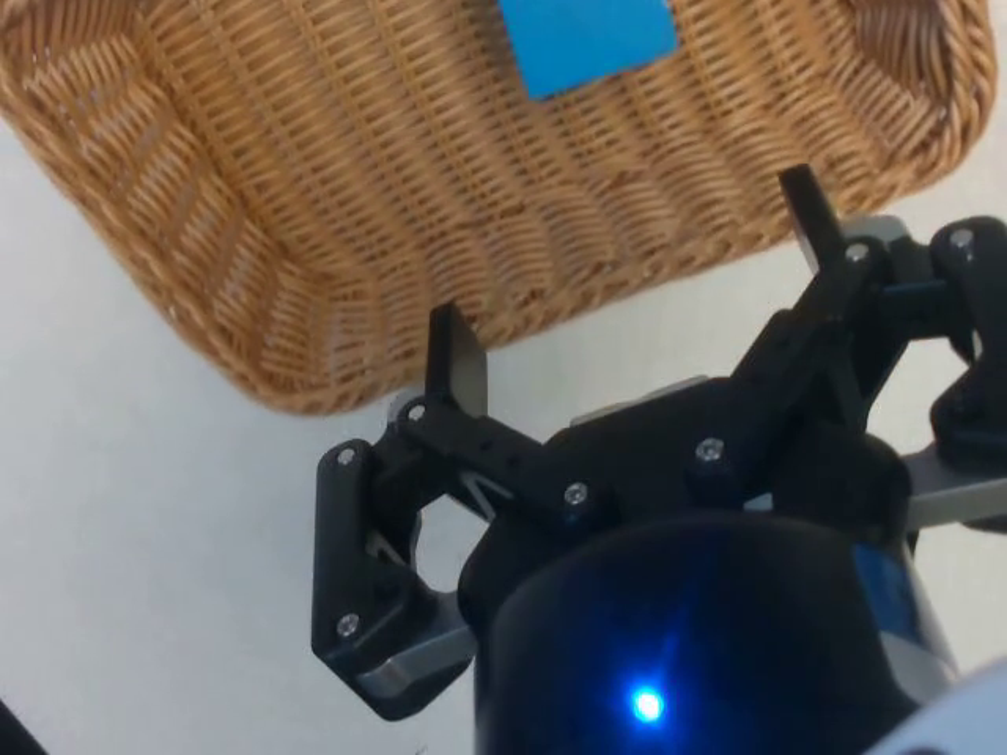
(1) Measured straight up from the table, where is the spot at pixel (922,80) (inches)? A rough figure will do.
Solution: 2 in
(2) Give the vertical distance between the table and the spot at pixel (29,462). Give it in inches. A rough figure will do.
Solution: 0 in
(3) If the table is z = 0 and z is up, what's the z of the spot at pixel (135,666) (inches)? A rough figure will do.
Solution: 0 in
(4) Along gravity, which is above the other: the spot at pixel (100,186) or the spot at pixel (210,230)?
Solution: the spot at pixel (100,186)
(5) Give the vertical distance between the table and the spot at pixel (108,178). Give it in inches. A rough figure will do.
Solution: 2 in
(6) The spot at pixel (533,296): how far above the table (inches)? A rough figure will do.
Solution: 2 in
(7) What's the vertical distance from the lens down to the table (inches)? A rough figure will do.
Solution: 15 in
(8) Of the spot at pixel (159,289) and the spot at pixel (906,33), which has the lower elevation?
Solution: the spot at pixel (906,33)
